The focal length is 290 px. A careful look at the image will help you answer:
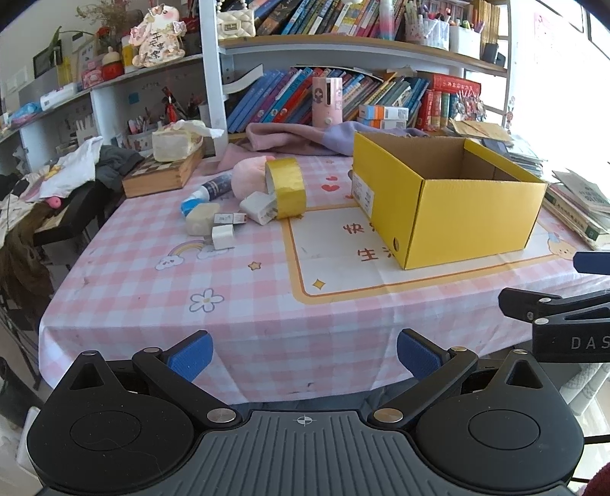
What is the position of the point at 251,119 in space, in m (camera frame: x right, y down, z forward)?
(-0.167, -0.429, 0.765)

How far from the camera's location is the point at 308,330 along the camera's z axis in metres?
0.295

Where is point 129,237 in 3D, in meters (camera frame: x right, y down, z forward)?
(-0.304, -0.045, 0.421)

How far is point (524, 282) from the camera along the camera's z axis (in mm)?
312

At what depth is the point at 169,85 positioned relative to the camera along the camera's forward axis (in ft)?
2.644

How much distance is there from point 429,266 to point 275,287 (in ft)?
0.637

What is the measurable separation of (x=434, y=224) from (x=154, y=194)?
22.00 inches

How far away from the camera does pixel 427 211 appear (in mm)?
287

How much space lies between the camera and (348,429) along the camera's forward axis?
5.6 cm

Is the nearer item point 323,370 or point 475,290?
point 475,290

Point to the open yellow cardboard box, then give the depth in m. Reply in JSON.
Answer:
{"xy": [450, 206], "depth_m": 0.287}

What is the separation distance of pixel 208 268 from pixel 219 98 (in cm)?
54.1

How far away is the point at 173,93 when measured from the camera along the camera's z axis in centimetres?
81.6

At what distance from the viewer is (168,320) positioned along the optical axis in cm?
28.2

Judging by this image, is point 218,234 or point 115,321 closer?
point 115,321

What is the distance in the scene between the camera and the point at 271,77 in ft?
2.289

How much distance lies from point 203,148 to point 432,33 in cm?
75.2
